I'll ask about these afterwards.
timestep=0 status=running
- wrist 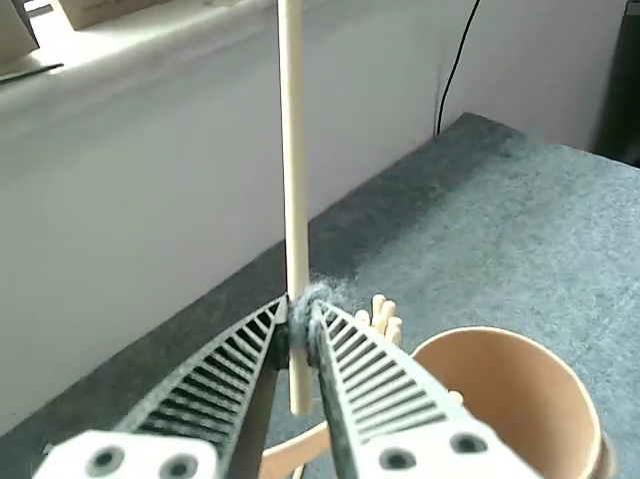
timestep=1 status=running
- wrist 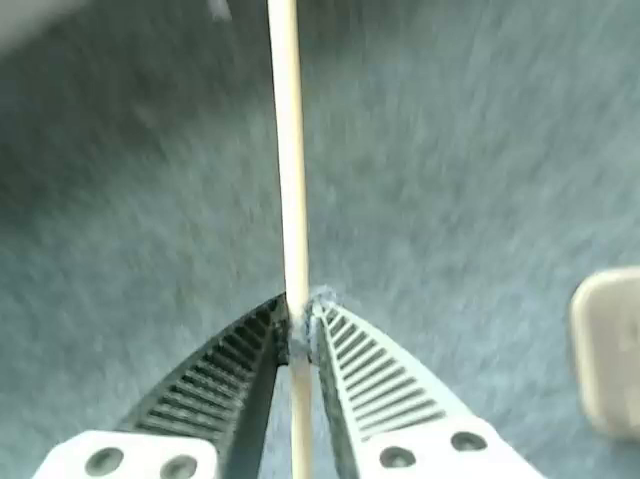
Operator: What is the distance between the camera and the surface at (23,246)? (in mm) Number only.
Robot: 286
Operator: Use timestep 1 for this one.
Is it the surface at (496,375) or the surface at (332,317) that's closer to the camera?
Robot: surface at (332,317)
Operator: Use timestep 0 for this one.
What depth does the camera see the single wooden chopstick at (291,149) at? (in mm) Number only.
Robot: 132
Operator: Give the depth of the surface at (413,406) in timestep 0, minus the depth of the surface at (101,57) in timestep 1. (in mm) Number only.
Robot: -200
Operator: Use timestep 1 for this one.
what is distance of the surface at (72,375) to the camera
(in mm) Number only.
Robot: 270
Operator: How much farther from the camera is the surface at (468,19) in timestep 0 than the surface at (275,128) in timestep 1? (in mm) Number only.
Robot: 302
